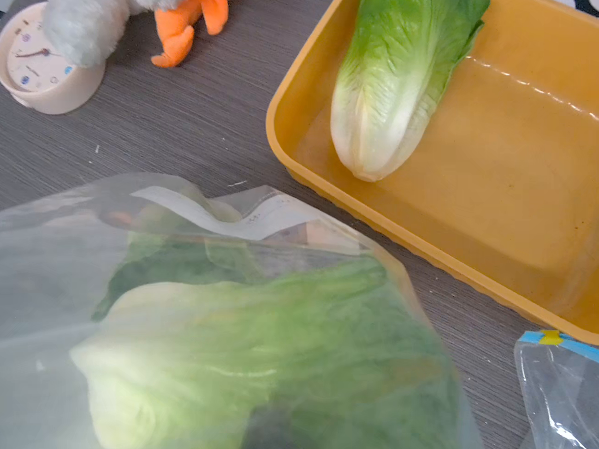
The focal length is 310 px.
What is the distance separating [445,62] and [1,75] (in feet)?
1.612

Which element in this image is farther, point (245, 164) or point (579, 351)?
point (245, 164)

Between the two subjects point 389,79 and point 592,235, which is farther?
point 592,235

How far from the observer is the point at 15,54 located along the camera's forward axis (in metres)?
0.375

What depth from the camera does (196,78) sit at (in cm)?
38.5

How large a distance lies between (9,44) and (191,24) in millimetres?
235

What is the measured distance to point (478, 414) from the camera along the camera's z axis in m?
0.291

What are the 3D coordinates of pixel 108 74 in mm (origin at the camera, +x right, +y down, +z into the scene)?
(-246, -177, 391)

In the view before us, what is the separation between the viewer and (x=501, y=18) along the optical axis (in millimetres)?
329

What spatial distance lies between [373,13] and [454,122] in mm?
144

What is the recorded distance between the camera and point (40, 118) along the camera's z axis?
38.4 cm

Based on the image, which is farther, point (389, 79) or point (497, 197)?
point (497, 197)

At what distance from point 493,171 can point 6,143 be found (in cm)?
57.8

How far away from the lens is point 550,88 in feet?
1.144

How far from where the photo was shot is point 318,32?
0.301 m

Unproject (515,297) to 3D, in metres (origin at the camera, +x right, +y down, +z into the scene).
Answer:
(0.168, 0.054, 0.254)

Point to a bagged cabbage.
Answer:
(235, 375)

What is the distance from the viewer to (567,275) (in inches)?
12.21

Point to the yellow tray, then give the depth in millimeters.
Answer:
(569, 264), 312 millimeters
